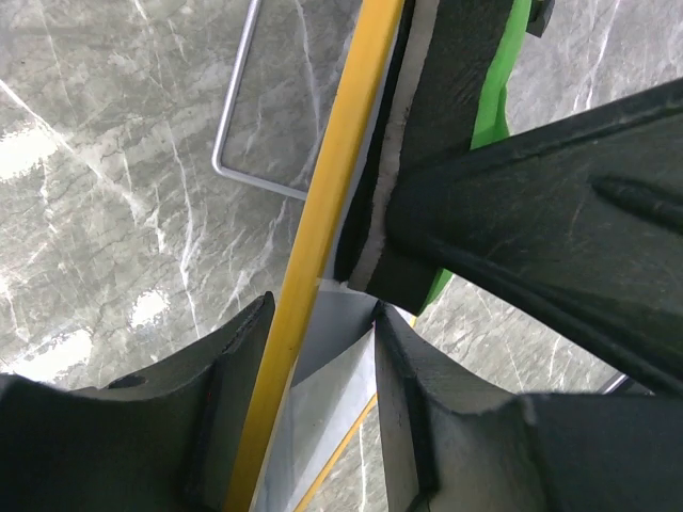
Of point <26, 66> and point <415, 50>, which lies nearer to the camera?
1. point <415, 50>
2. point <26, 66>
1
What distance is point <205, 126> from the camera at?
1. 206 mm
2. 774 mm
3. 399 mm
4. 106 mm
1
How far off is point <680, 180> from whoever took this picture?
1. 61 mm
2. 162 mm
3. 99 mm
1
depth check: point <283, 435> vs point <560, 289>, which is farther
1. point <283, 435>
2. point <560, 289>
1
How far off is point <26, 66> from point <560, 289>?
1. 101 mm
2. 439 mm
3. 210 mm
3
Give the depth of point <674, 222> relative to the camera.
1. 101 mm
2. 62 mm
2
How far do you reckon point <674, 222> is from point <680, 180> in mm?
6 mm.
